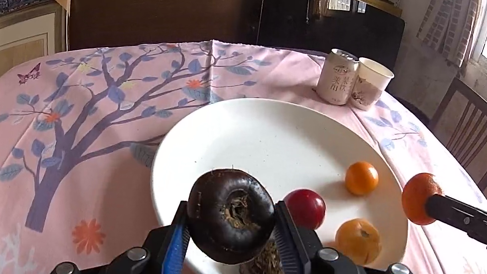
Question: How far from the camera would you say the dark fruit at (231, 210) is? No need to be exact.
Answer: approximately 104 millimeters

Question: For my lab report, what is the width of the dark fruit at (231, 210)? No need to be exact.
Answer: approximately 39 millimeters

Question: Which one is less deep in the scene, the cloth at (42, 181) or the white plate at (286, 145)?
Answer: the cloth

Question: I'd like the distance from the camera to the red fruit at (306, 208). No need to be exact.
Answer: approximately 183 millimeters

